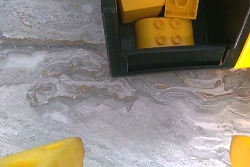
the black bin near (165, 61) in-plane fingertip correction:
0.009 meters right and 0.007 meters up
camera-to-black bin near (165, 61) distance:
0.173 meters
